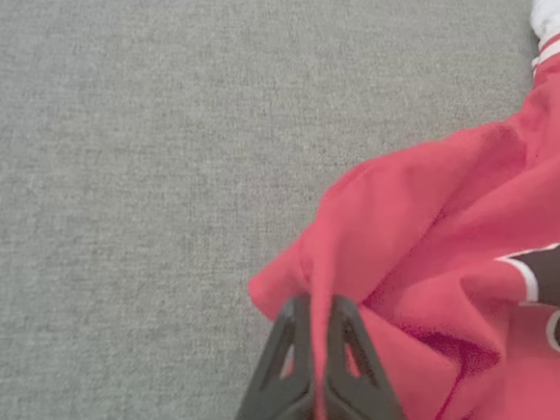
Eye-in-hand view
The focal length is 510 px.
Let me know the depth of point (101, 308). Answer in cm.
Maybe 15.4 centimeters.
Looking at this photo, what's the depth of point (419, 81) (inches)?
About 9.0 inches.
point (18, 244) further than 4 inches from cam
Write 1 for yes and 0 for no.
1
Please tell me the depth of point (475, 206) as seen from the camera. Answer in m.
About 0.168 meters.
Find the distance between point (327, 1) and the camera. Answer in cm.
About 26.2 centimeters from the camera.
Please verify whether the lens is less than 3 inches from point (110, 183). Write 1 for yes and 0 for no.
0
